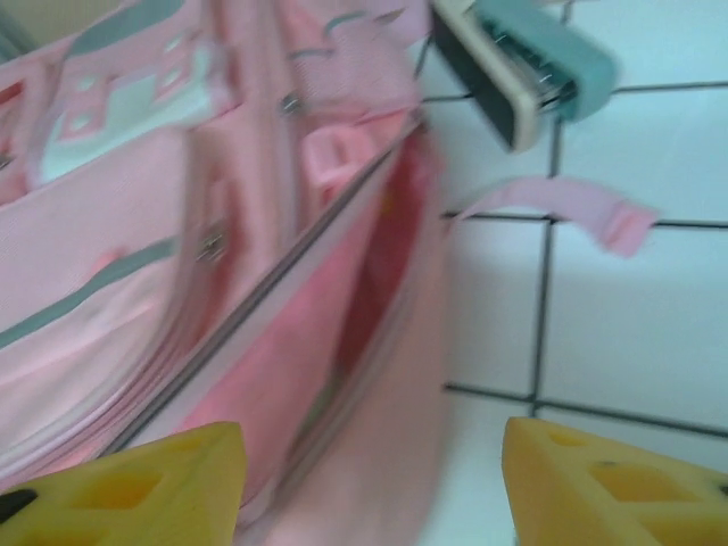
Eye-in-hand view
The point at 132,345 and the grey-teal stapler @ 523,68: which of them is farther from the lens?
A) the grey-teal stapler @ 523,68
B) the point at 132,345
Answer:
A
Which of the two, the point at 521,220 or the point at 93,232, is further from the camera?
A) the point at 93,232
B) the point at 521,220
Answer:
B
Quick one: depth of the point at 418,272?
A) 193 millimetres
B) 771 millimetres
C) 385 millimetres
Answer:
A
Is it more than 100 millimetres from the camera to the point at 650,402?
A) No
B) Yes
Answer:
B
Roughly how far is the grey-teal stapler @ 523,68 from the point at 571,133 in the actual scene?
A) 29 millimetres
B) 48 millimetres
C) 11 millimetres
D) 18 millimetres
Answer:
B
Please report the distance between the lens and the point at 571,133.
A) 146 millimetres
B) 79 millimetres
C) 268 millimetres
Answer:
C
